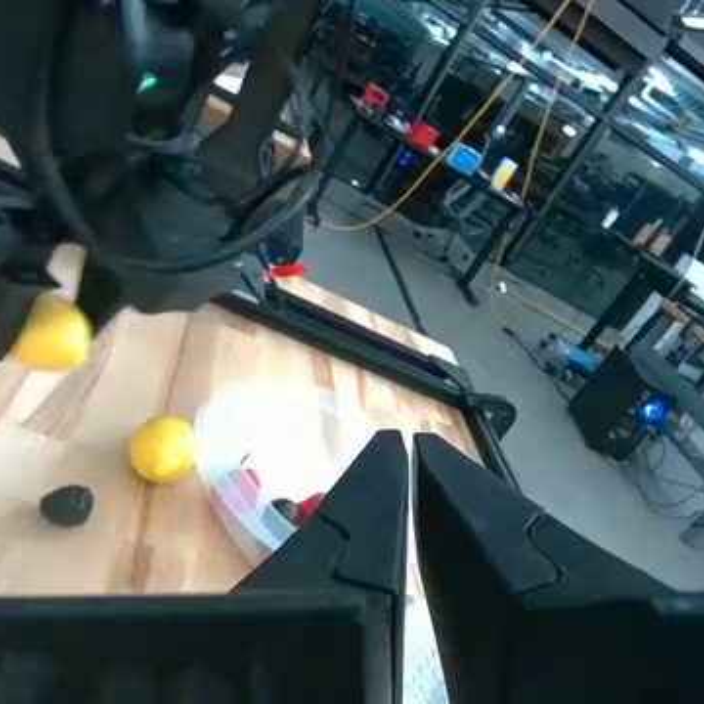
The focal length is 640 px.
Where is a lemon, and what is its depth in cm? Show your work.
Location: (163, 442)
Edges: (162, 417), (162, 482)
Size in the image = 482 - 417 = 65 px
True size: about 4.2 cm
Depth = focal length * true size / size in the image = 640 * 4.2 / 65 = 41.4 cm
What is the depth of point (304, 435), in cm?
55.0
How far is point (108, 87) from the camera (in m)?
0.248
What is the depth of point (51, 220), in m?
0.284
